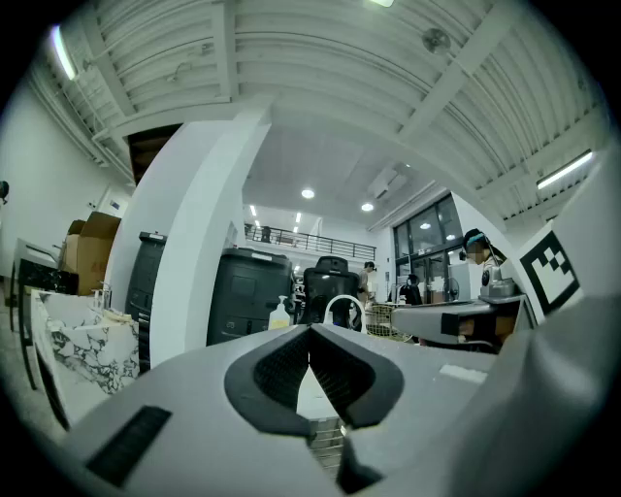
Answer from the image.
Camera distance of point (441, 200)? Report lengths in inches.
164.9 inches

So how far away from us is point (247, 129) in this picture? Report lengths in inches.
32.5 inches

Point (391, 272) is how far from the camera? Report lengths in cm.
593.3 centimetres

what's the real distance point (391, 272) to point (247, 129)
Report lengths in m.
6.748 metres

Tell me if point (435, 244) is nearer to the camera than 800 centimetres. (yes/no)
yes

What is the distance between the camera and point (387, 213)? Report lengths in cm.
586.7 centimetres

